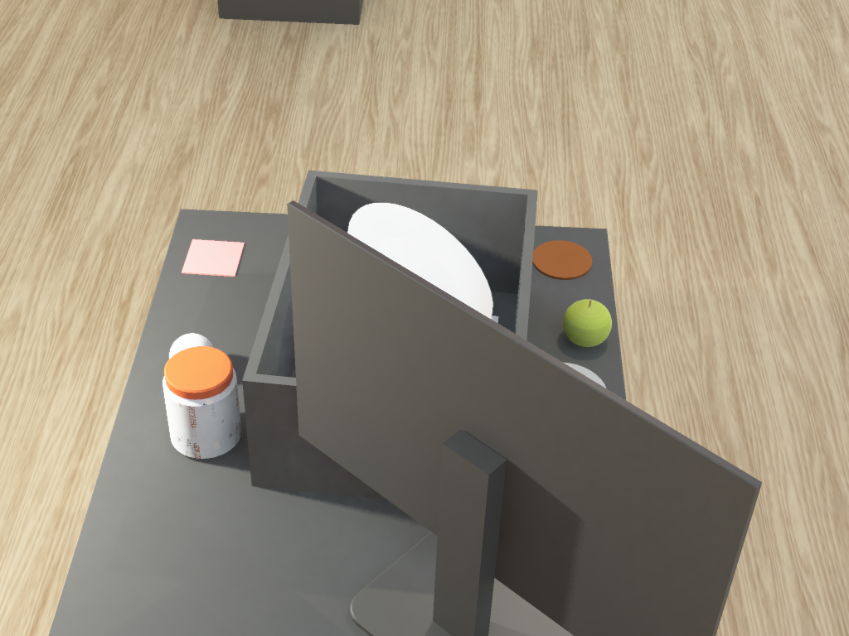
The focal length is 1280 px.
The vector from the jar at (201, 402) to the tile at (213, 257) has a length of 0.39 m.
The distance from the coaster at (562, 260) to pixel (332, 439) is 0.58 m.
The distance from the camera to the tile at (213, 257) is 1.80 m.
